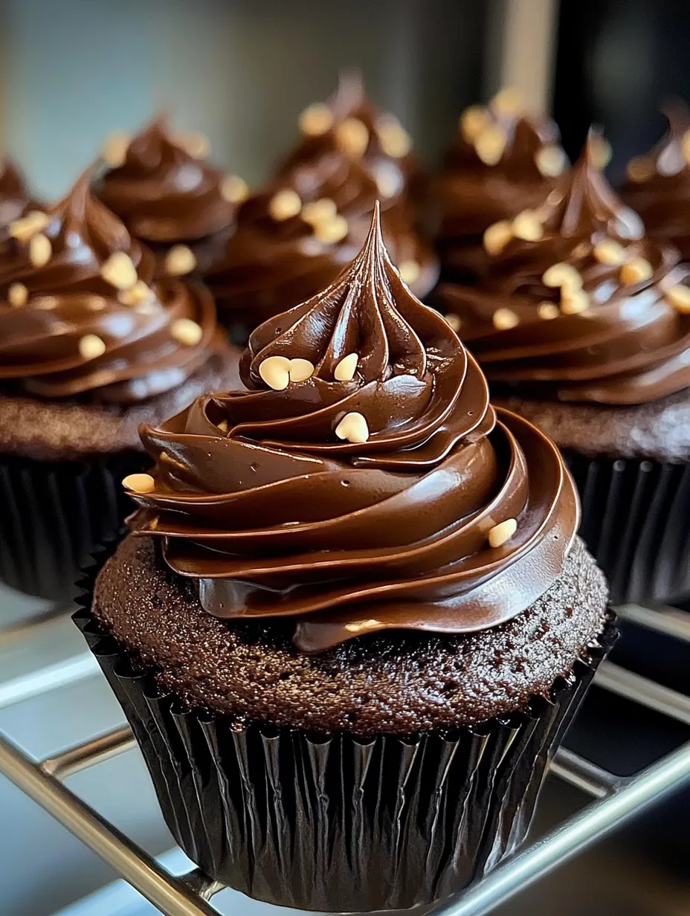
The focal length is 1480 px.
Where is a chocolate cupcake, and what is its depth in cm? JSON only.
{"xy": [323, 213], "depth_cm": 31.2}
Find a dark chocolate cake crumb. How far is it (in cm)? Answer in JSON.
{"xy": [353, 667], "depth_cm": 18.9}
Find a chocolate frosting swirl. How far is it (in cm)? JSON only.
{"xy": [367, 493], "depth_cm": 18.9}
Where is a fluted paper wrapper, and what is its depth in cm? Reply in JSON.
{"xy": [338, 792], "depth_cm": 19.2}
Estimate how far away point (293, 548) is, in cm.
18.9
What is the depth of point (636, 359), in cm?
25.9
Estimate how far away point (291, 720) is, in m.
0.189
